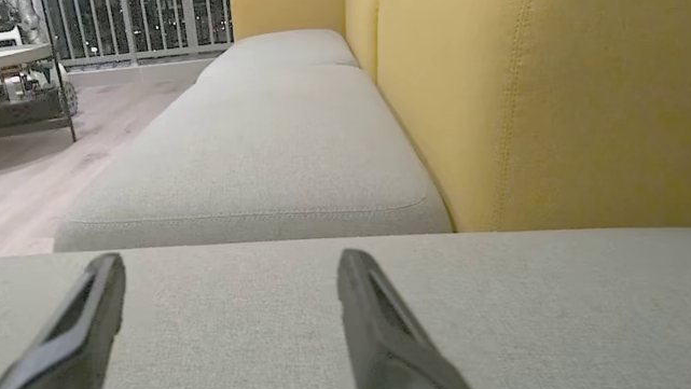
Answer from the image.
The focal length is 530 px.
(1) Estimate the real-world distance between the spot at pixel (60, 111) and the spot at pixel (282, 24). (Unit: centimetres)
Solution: 120.9 centimetres
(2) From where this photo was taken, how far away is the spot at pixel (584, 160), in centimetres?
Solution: 59.9 centimetres
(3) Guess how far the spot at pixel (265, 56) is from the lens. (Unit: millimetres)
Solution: 1785 millimetres
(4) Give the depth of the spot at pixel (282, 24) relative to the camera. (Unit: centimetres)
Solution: 252.6 centimetres
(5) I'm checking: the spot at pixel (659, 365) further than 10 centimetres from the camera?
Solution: Yes
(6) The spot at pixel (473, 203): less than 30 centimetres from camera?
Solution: No
